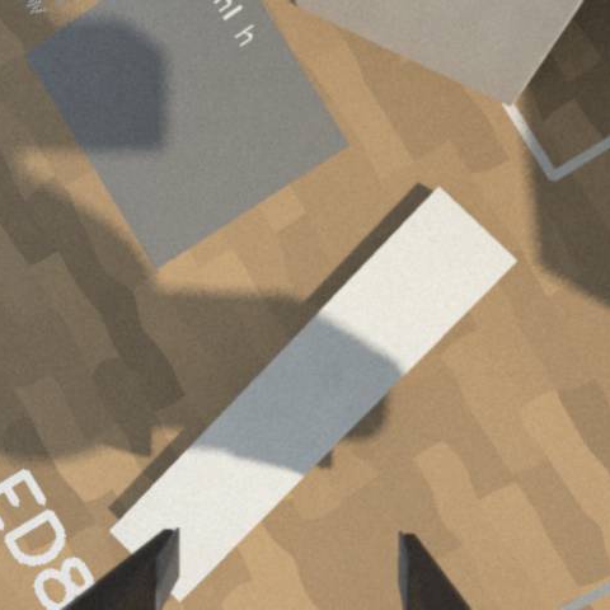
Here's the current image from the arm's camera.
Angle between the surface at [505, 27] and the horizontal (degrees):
90
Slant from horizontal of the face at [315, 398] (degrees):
0
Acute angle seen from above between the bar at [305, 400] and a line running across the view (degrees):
46
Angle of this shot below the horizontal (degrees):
81
